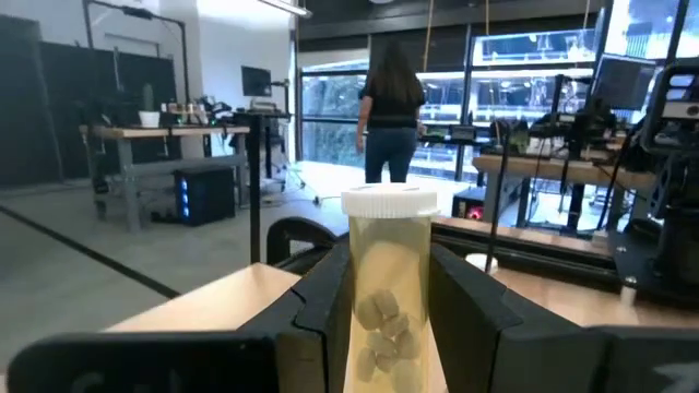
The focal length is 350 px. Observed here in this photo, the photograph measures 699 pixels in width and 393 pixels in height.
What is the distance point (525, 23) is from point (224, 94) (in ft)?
11.748

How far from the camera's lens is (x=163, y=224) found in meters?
3.046

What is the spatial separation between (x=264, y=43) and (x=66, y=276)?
3.533 m

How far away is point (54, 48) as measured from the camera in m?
3.472

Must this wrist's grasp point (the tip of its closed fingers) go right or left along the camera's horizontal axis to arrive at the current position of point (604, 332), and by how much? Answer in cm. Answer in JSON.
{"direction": "right", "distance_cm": 1.7}

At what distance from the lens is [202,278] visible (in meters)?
2.109

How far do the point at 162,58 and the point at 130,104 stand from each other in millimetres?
1440

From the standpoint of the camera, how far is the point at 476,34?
4.279m

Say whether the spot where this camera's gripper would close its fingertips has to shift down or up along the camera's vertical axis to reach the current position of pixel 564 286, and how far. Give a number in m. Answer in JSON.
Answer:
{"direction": "down", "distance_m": 0.077}

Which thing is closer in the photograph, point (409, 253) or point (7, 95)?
point (409, 253)

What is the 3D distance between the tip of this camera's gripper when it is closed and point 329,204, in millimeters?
3617

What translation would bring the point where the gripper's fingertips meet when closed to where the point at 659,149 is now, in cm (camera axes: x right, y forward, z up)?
(21.0, 14.2, 5.6)

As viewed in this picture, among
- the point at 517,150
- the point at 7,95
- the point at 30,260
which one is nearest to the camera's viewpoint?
the point at 517,150

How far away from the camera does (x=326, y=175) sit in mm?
4992

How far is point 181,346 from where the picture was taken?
35mm

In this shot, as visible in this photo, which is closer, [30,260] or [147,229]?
[30,260]

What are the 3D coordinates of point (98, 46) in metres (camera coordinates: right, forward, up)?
(-2.662, 3.664, 1.610)

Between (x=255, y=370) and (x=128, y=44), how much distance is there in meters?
4.818

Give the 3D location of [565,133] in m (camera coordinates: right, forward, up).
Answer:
(1.004, 1.660, 0.313)

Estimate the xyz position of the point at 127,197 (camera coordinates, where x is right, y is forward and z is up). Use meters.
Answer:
(-1.812, 2.817, 0.024)

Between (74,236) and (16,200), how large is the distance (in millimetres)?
1460

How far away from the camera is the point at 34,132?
11.269ft

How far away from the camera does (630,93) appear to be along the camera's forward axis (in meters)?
2.363

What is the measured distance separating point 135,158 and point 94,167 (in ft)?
1.452

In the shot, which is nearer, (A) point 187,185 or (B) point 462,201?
(B) point 462,201

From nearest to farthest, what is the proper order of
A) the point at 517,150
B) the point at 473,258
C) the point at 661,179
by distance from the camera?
the point at 473,258 < the point at 661,179 < the point at 517,150

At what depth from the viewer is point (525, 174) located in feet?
5.371
